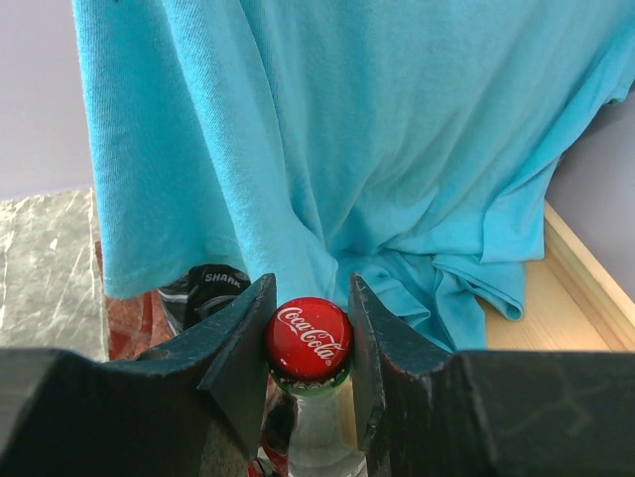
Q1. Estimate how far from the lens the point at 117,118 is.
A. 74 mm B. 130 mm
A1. B

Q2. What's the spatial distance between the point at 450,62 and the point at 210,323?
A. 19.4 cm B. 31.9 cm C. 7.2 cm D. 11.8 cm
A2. A

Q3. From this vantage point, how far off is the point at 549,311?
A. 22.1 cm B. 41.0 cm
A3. B

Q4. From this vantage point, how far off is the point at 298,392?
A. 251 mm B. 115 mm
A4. B

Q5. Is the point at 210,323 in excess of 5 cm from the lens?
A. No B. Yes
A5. B

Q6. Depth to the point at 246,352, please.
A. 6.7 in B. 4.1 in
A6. B

